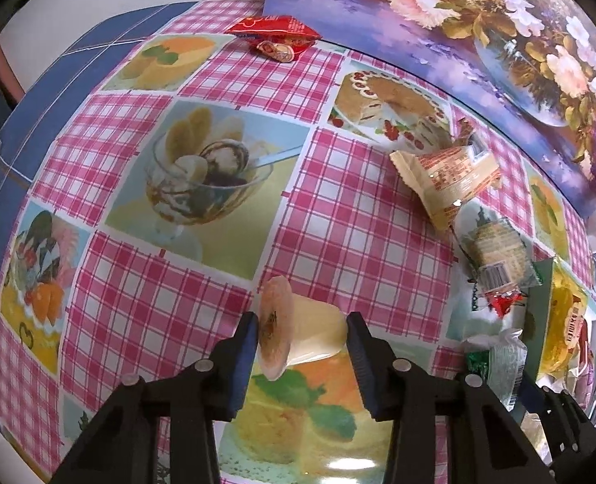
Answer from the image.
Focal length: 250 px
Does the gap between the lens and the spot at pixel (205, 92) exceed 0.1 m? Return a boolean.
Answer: True
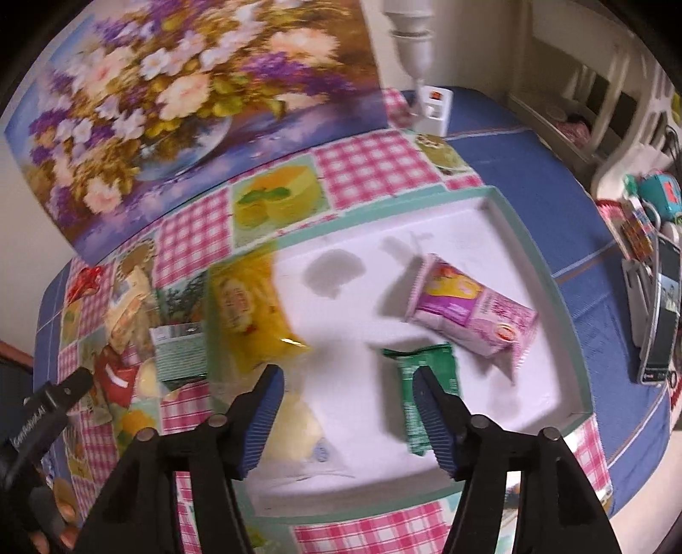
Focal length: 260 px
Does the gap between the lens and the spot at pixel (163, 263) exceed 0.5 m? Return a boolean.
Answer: False
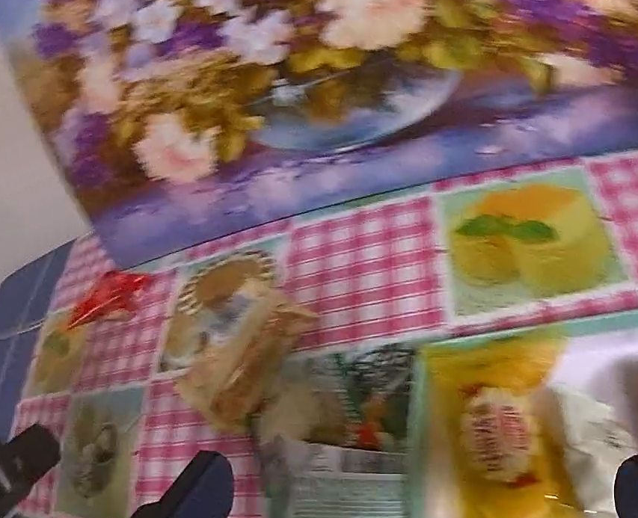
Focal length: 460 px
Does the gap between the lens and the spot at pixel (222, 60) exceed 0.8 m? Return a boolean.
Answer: False
